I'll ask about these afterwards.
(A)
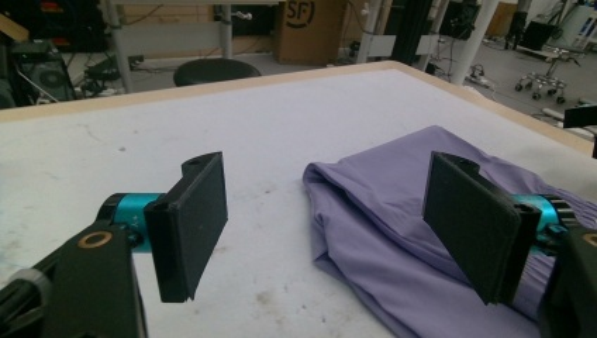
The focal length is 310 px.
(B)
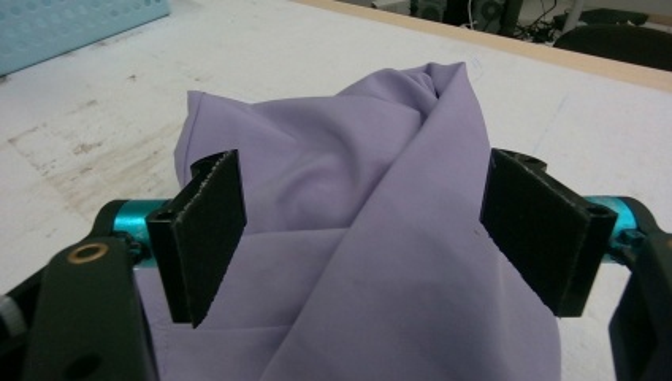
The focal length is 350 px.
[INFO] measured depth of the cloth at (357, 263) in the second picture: 142 millimeters
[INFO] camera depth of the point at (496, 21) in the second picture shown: 1479 millimeters
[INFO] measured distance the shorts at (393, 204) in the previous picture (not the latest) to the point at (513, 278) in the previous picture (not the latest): 174 millimeters
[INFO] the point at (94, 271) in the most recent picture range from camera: 61 millimeters
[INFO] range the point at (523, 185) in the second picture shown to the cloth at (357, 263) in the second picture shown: 73 millimeters
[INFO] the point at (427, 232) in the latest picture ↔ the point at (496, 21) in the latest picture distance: 1664 millimeters
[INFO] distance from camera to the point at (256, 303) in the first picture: 187 millimeters
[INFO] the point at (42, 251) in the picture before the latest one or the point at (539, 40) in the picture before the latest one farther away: the point at (539, 40) in the picture before the latest one
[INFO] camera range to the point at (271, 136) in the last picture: 188 millimeters
